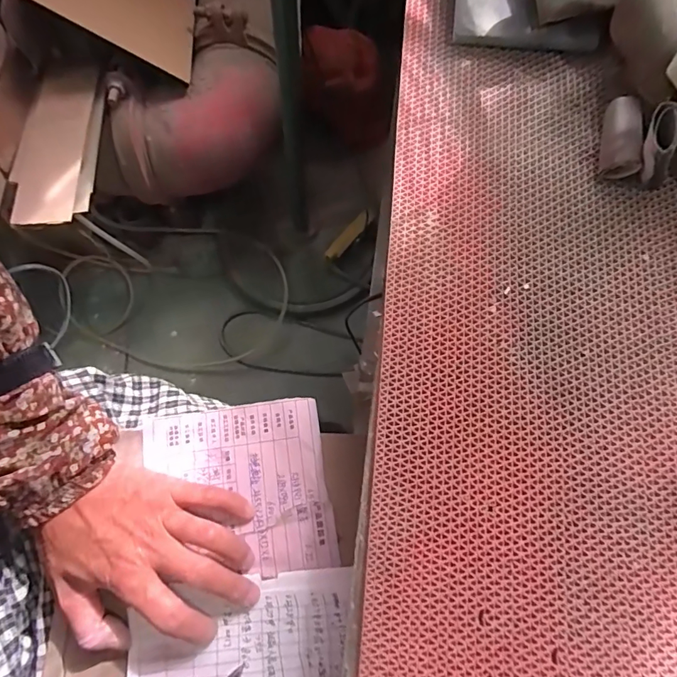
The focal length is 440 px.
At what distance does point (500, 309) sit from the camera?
319 mm

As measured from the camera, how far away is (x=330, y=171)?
1.047m

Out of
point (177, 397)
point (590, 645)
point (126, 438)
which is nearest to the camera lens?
point (590, 645)

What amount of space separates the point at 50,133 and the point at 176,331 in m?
0.477

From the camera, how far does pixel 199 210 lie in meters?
1.041

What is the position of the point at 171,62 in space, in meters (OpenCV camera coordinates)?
(-0.297, -0.491, 0.777)

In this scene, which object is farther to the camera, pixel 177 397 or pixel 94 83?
pixel 94 83

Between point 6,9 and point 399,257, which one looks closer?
point 399,257

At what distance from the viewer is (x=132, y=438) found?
36.1 centimetres

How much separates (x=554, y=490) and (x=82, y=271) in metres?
1.086

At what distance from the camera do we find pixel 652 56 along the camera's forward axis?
324mm

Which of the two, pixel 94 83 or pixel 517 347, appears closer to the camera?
pixel 517 347

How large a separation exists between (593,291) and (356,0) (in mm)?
1044

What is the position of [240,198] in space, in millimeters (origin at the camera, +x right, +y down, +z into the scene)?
(-240, -343, 1066)

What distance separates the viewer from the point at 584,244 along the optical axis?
1.095ft

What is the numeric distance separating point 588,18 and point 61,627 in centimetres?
62.3

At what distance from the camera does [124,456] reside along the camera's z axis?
35.6 centimetres

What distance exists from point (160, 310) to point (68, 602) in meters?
0.833

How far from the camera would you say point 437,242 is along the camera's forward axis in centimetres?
33.1

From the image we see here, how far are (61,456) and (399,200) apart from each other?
0.301 meters

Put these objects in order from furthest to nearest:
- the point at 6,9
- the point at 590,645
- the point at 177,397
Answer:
the point at 6,9, the point at 177,397, the point at 590,645

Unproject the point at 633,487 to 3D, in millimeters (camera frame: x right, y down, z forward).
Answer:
(195, 99, 289)

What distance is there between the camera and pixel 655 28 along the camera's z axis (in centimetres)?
31.5
